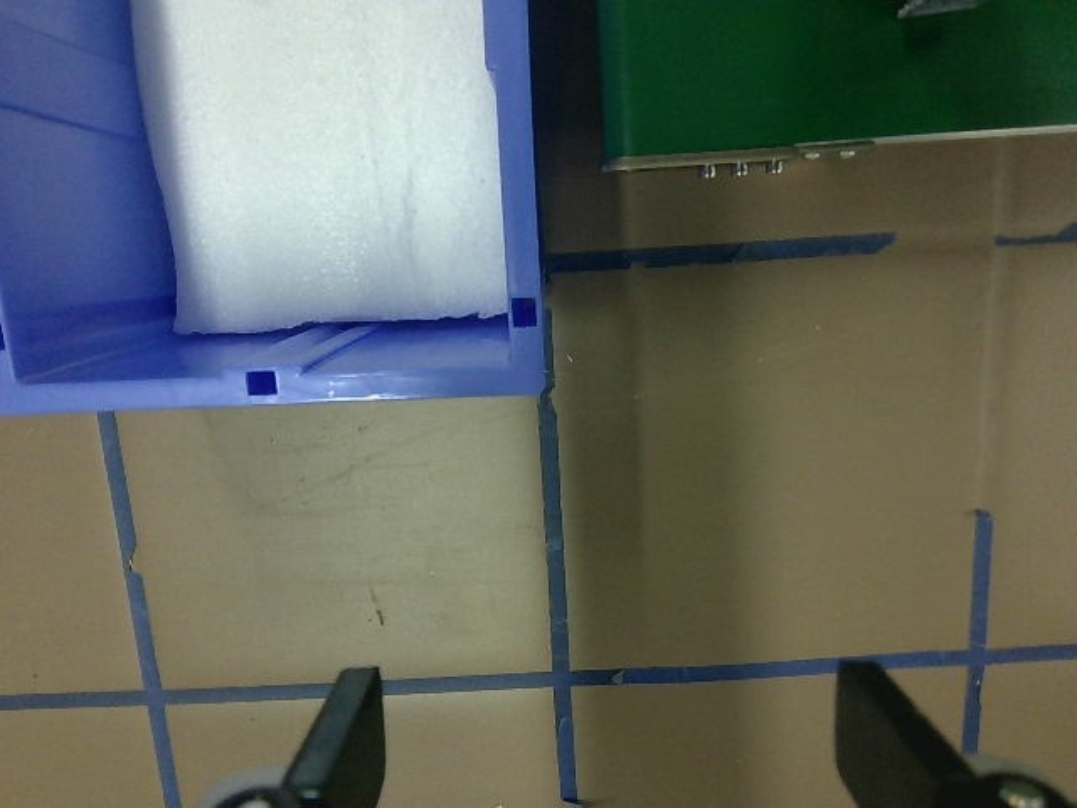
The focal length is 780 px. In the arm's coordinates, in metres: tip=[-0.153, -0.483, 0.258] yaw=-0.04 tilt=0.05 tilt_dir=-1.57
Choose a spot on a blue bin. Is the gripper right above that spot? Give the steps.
Blue bin: at (88, 273)
Spot straight below the gripper: (568, 431)
Offset right in the image ≈ -0.201 m
Offset up in the image ≈ 0.088 m
Image right, in the arm's axes = (cos(yaw), sin(yaw)) = (cos(-0.04), sin(-0.04)) = (0.999, -0.040)
Image up, in the arm's axes = (-sin(yaw), cos(yaw)) = (0.040, 0.999)
Move = offset right * image right + offset up * image up = -0.201 * (0.999, -0.040) + 0.088 * (0.040, 0.999) = (-0.197, 0.096) m
Target = tip + move = (-0.153, -0.483) + (-0.197, 0.096) = (-0.350, -0.387) m
Length of the move = sqrt((-0.197)^2 + 0.096^2) = 0.219 m
Lined up (within 0.02 m)? 0.219 >= 0.02, so no
